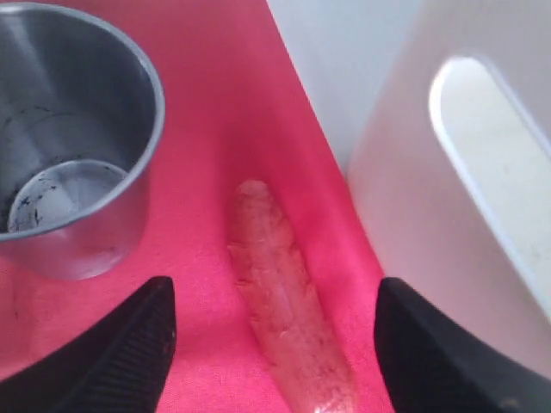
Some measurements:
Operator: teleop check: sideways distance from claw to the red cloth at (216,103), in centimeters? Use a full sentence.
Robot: The lateral offset of the red cloth at (216,103) from the gripper fingertips is 2.9 centimeters left.
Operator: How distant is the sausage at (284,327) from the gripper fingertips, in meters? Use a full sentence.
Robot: From the end effector fingertips to the sausage at (284,327) it is 0.046 meters.
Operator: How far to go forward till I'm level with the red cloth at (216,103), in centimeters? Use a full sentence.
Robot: For the fingertips to be even with the red cloth at (216,103), the arm must advance 11.6 centimeters.
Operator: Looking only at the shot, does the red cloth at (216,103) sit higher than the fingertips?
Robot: Yes.
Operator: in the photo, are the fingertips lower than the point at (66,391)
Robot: No.
